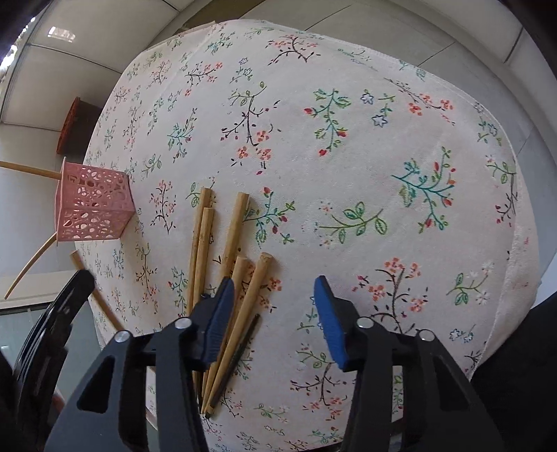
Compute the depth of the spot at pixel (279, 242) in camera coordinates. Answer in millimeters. 148
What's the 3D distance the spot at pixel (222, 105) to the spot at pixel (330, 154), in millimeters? 110
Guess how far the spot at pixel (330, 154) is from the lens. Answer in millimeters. 131
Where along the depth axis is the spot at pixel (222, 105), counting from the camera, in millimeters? 166
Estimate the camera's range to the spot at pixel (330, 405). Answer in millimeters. 131
